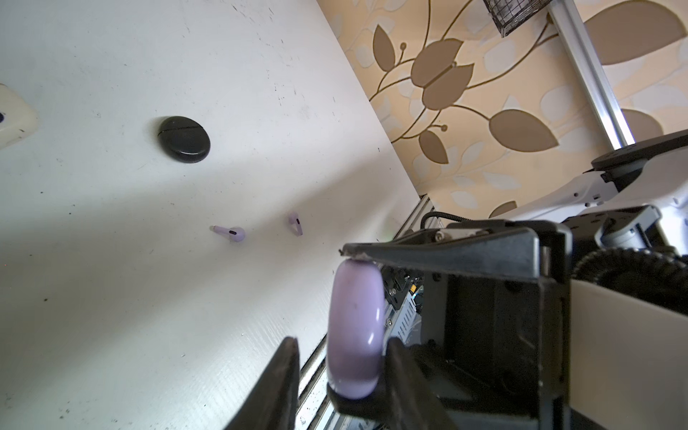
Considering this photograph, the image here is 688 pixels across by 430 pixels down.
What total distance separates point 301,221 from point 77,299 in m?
0.231

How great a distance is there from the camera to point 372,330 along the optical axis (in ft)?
0.274

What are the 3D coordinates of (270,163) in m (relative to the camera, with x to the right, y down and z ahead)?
(-0.108, -0.071, 0.354)

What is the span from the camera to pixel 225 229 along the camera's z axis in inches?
10.58

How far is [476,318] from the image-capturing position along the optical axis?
130mm

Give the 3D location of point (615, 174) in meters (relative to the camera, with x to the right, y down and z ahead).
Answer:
(0.366, -0.050, 0.323)

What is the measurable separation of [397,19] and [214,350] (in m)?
0.769

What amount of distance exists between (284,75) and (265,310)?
1.264 ft

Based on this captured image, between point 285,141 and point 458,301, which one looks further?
point 285,141

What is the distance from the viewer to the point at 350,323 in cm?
8.3

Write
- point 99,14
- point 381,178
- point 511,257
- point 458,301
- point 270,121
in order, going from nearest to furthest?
point 511,257, point 458,301, point 99,14, point 270,121, point 381,178

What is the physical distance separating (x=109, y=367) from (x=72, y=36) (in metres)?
0.289

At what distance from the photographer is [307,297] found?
32.2cm

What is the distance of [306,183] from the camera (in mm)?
393

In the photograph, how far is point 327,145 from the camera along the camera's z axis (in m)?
0.466

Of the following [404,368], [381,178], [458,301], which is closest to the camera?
[404,368]

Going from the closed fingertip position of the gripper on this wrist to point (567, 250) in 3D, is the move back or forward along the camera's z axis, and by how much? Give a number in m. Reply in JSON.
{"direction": "forward", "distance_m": 0.020}

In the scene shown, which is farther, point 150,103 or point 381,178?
point 381,178

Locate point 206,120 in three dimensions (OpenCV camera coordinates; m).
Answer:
(-0.175, -0.112, 0.305)

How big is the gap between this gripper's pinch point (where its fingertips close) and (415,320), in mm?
430

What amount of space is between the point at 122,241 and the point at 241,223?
10.9cm

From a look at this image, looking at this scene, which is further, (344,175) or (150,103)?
(344,175)

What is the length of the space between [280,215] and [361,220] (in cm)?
17.8

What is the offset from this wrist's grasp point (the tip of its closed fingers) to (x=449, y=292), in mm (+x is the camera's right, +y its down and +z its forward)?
(64, -8, 49)

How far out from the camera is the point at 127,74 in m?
0.258

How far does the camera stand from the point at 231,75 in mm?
358

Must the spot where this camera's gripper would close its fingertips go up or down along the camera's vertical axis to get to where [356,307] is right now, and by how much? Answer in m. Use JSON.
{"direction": "up", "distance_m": 0.020}
